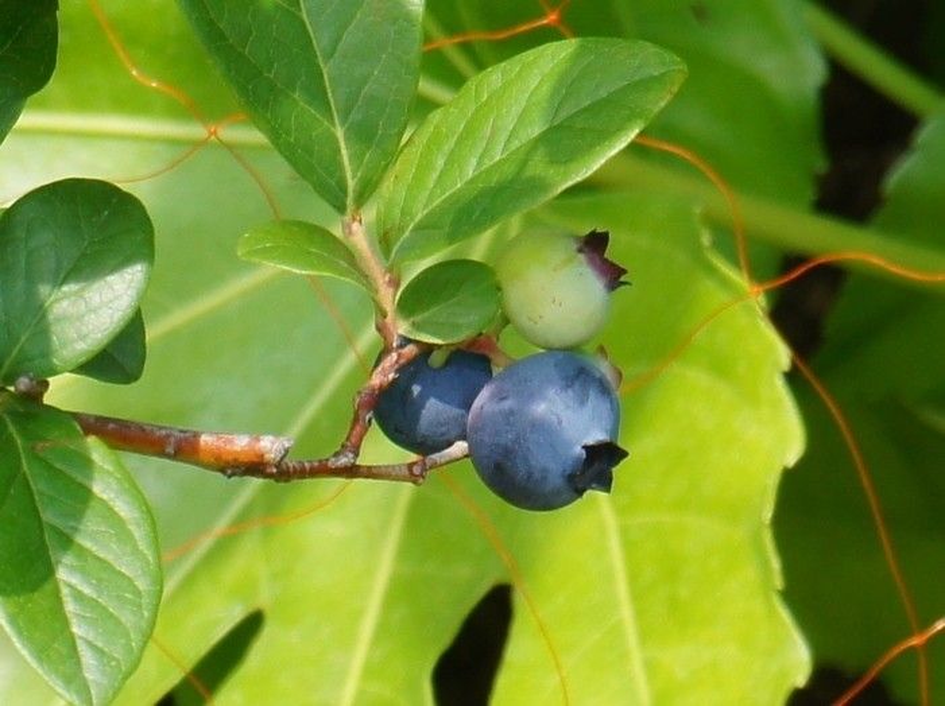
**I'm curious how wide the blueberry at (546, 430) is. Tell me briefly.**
Best guess: 1.2 cm.

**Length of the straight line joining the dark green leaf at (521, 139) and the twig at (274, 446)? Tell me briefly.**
About 3.3 cm apart.

